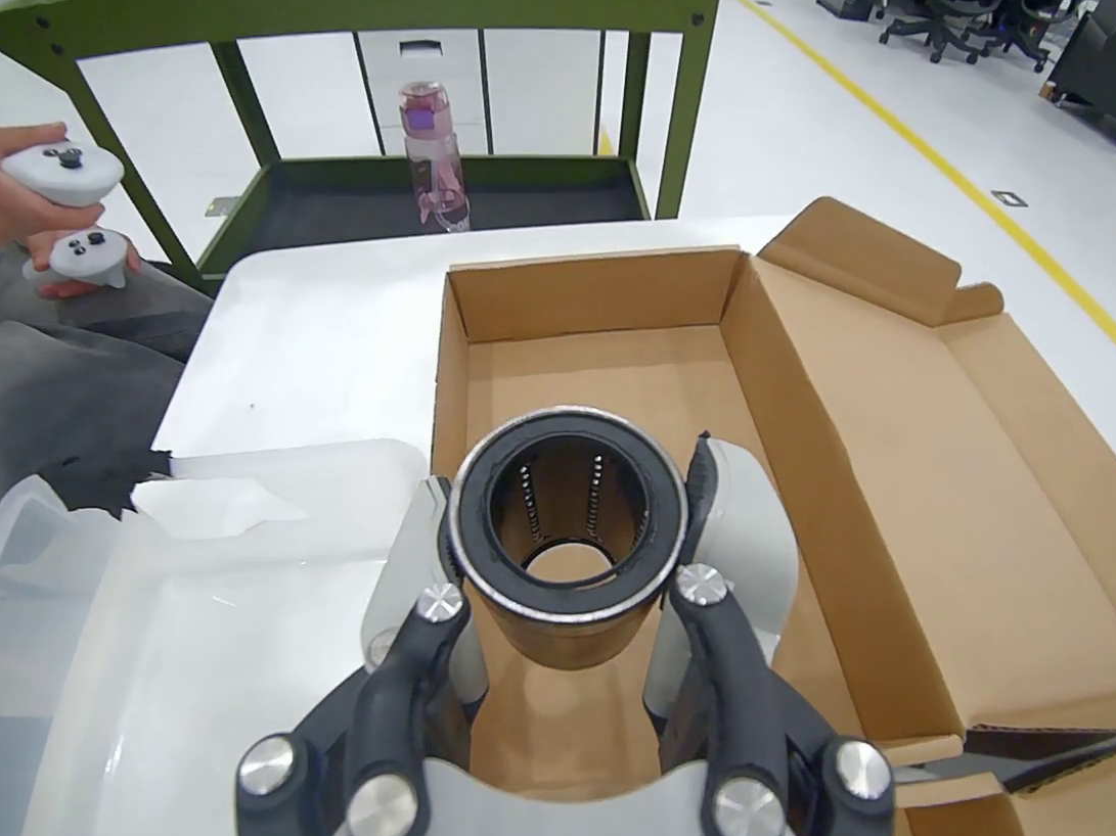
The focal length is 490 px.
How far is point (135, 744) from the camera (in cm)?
24.2
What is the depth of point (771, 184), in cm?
172.5
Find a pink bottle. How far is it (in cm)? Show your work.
Position in the image: (429, 154)
Edge pixels: (409, 162), (459, 153)
Size in pixels = √((459 - 409)² + (162 - 153)²) = 51 px
True size ≈ 7.1 cm
Distance from the camera = focal length · true size / size in pixels = 490 · 7.1 / 51 = 68.2 cm
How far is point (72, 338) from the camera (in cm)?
44.8
